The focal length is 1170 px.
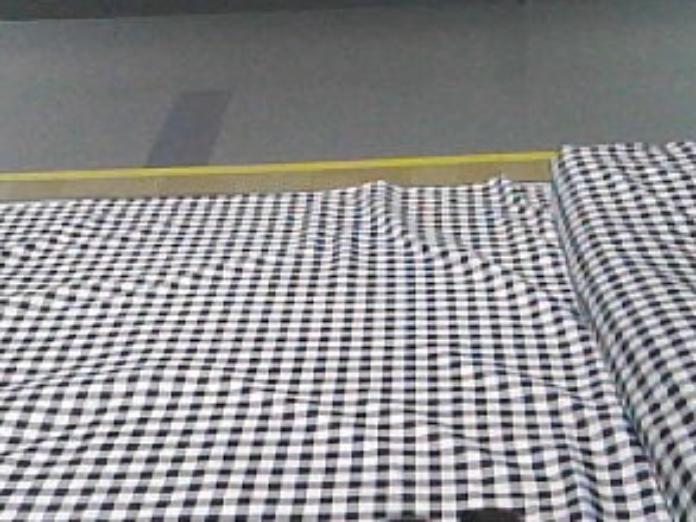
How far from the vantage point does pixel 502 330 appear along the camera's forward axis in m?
1.116

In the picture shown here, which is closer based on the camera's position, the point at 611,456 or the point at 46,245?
the point at 611,456

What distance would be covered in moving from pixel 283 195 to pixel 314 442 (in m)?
0.584

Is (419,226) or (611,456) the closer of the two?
(611,456)

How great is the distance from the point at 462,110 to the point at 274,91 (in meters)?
0.636

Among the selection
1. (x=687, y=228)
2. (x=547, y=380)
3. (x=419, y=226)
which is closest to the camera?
(x=547, y=380)

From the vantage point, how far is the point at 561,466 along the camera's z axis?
0.907 meters

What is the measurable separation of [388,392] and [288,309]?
0.199m

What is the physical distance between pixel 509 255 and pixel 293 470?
0.441 meters

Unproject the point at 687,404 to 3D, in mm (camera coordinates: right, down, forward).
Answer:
(256, 108, 865)

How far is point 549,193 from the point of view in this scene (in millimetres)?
1385

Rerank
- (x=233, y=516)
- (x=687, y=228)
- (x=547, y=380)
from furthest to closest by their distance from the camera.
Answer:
(x=687, y=228) > (x=547, y=380) > (x=233, y=516)

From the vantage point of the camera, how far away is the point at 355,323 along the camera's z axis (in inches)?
45.18

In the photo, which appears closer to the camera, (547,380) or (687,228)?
(547,380)

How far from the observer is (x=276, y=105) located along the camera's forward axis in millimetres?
3548

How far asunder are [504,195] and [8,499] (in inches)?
29.27

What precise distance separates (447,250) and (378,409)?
0.333m

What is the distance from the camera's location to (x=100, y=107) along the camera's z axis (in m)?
3.638

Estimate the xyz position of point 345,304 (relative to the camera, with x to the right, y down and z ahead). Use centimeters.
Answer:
(-0.2, 4.5, 118.7)

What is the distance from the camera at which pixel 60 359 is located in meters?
1.135

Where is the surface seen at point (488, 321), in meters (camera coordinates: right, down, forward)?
(0.137, 0.059, 1.133)

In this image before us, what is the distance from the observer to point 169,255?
1.340 metres

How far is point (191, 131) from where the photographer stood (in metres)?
3.358
